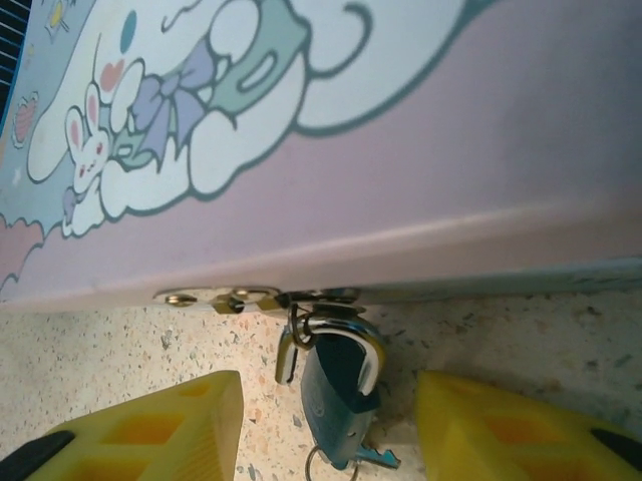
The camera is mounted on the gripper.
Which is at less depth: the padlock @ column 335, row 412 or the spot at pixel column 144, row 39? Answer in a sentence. When the padlock @ column 335, row 412 and the spot at pixel column 144, row 39 are compared by distance to the camera, the closer is the spot at pixel column 144, row 39.
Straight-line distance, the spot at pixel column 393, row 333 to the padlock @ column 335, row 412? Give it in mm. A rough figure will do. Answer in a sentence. The estimated distance from the padlock @ column 335, row 412 to the spot at pixel column 393, row 333 is 29 mm.
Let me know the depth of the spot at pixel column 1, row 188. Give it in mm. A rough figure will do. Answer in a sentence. The spot at pixel column 1, row 188 appears at a camera distance of 101 mm.
